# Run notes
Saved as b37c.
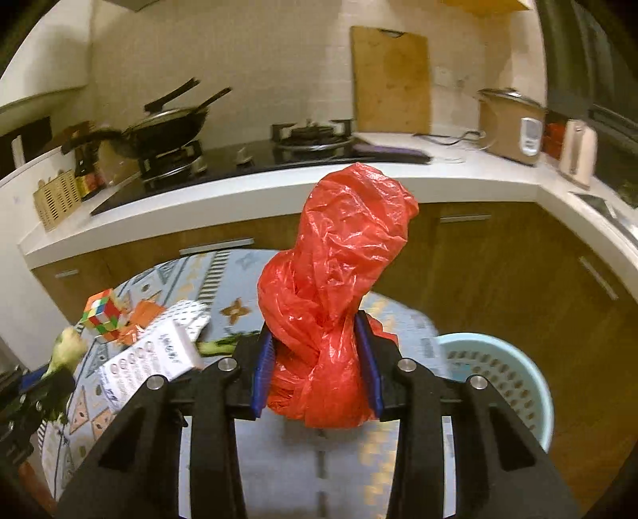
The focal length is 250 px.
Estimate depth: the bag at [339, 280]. Approximately 9.7 cm.
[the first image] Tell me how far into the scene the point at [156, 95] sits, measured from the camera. Approximately 62.8 cm.
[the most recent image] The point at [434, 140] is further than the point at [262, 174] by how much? Approximately 29.6 cm.
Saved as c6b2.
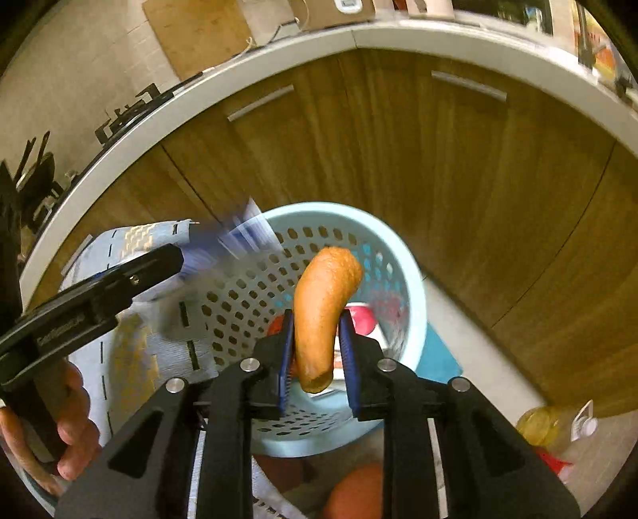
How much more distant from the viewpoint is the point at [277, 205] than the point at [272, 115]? Approximately 15.6 cm.
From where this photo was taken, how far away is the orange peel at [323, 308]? Approximately 10.7 cm.
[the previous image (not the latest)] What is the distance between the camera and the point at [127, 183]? Approximately 61.6 cm.
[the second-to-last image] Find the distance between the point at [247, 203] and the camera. Approximately 36.6 cm.
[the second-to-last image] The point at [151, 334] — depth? Approximately 18.8 cm.
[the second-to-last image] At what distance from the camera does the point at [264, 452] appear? Approximately 16.1 cm.
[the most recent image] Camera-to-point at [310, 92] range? Approximately 42.4 cm.
